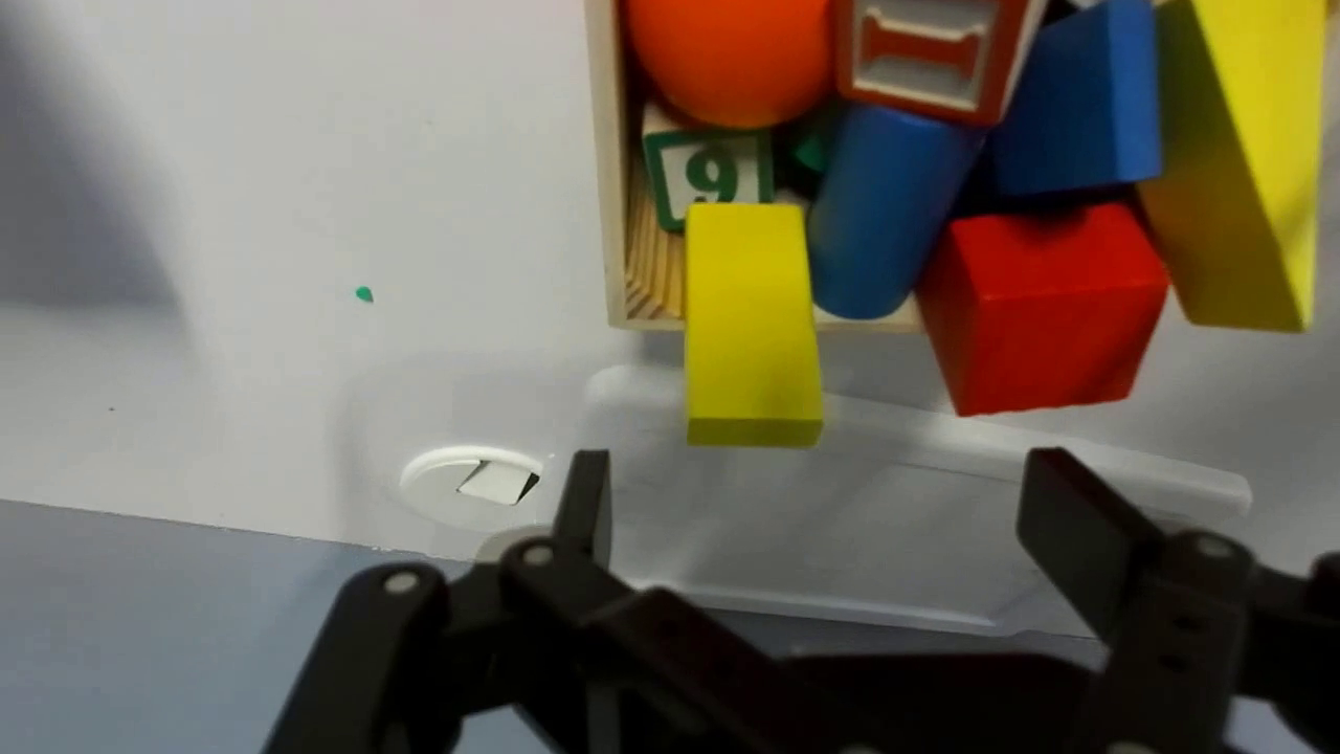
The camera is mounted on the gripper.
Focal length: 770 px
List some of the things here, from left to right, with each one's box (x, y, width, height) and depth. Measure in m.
1. wooden box: [584, 0, 337, 332], 0.185 m
2. orange ball: [626, 0, 207, 129], 0.140 m
3. number block: [643, 102, 132, 130], 0.180 m
4. yellow wooden block: [685, 203, 137, 244], 0.167 m
5. green block: [790, 102, 56, 73], 0.176 m
6. blue wooden block: [807, 105, 178, 214], 0.152 m
7. number block: [833, 0, 215, 126], 0.126 m
8. red letter block: [916, 203, 252, 213], 0.155 m
9. blue wooden block: [988, 0, 174, 196], 0.133 m
10. yellow wooden block: [1139, 0, 186, 331], 0.138 m

